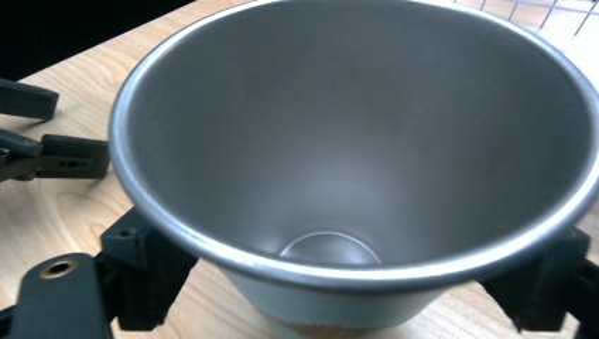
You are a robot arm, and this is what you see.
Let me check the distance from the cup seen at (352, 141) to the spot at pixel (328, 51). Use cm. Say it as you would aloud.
Three centimetres.
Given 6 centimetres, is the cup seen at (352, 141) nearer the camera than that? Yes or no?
No.
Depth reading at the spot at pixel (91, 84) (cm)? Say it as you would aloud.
Twenty-seven centimetres.
